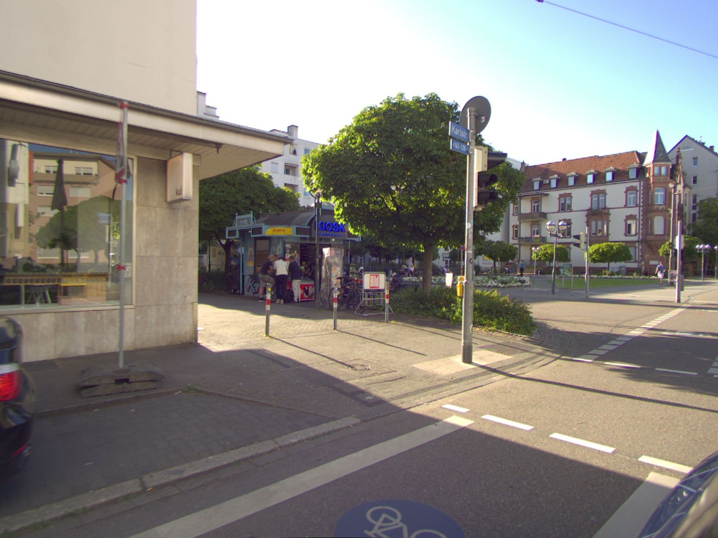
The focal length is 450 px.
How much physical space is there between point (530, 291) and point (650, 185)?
5232 cm

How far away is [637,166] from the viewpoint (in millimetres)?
66917

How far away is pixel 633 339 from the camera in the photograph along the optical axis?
9.71m

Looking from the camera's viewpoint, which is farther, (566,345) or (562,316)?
(562,316)

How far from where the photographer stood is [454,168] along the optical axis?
1017cm

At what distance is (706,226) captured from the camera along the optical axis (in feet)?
222

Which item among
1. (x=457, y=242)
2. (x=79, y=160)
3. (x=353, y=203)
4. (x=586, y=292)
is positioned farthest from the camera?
(x=586, y=292)

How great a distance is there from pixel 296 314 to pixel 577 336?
21.4 ft

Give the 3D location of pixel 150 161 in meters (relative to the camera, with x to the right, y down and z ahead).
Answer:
(-3.16, -1.57, 6.53)

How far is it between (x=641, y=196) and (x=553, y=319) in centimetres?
6454

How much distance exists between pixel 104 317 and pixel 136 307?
444 millimetres

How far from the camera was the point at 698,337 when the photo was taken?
9.96 metres

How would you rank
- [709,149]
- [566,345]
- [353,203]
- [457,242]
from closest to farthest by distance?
1. [566,345]
2. [353,203]
3. [457,242]
4. [709,149]

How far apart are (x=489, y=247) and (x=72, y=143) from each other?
6116cm

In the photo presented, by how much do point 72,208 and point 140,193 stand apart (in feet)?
20.2

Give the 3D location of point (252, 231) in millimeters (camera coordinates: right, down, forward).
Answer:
(-4105, -1390, 16849)

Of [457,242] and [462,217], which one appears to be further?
[457,242]

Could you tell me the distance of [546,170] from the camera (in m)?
78.9

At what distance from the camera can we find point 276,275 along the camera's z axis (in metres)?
15.5

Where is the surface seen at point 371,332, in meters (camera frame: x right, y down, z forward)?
(0.23, 1.22, 8.93)

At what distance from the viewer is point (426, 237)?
43.6 ft

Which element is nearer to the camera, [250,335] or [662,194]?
[250,335]

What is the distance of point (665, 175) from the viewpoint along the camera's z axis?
64177mm
